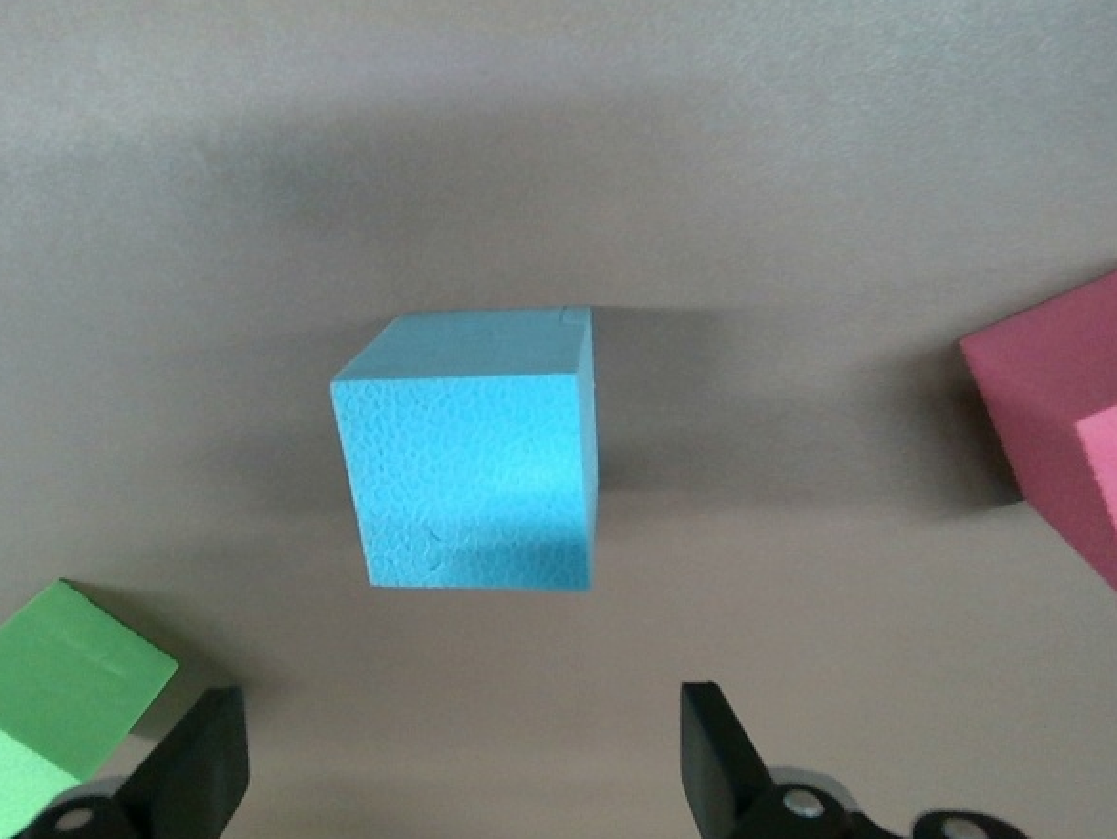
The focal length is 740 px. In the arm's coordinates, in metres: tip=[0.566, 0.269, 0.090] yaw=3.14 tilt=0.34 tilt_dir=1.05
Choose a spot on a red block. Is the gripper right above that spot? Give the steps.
Red block: pixel (1045, 413)
Spot straight below the gripper: (525, 496)
Offset right in the picture ≈ 0.127 m
Offset up in the picture ≈ 0.054 m
Picture right, in the arm's axes = (cos(yaw), sin(yaw)) = (cos(3.14), sin(3.14)) = (-1.000, 0.002)
Picture up, in the arm's axes = (-sin(yaw), cos(yaw)) = (-0.002, -1.000)
Move = offset right × picture right + offset up × picture up = 0.127 × (-1.000, 0.002) + 0.054 × (-0.002, -1.000) = (-0.127, -0.054) m
New position = tip + move = (0.566, 0.269) + (-0.127, -0.054) = (0.439, 0.215) m
Length of the move = √((-0.127)² + (-0.054)²) = 0.138 m
Lined up (within 0.02 m)? 0.138 ≥ 0.02, so no
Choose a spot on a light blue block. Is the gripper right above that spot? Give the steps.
Light blue block: pixel (472, 453)
Spot straight below the gripper: (525, 496)
Offset right in the picture ≈ -0.002 m
Offset up in the picture ≈ 0.045 m
Picture right, in the arm's axes = (cos(yaw), sin(yaw)) = (cos(3.14), sin(3.14)) = (-1.000, 0.002)
Picture up, in the arm's axes = (-sin(yaw), cos(yaw)) = (-0.002, -1.000)
Move = offset right × picture right + offset up × picture up = -0.002 × (-1.000, 0.002) + 0.045 × (-0.002, -1.000) = (0.002, -0.045) m
New position = tip + move = (0.566, 0.269) + (0.002, -0.045) = (0.568, 0.224) m
Length of the move = √(0.002² + (-0.045)²) = 0.045 m
Lined up (within 0.02 m)? 0.045 ≥ 0.02, so no
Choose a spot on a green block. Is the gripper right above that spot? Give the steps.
Green block: pixel (31, 708)
Spot straight below the gripper: (525, 496)
Offset right in the picture ≈ -0.169 m
Offset up in the picture ≈ -0.072 m
Picture right, in the arm's axes = (cos(yaw), sin(yaw)) = (cos(3.14), sin(3.14)) = (-1.000, 0.002)
Picture up, in the arm's axes = (-sin(yaw), cos(yaw)) = (-0.002, -1.000)
Move = offset right × picture right + offset up × picture up = -0.169 × (-1.000, 0.002) + (-0.072) × (-0.002, -1.000) = (0.169, 0.072) m
New position = tip + move = (0.566, 0.269) + (0.169, 0.072) = (0.735, 0.341) m
Length of the move = √(0.169² + 0.072²) = 0.184 m
Lined up (within 0.02 m)? 0.184 ≥ 0.02, so no
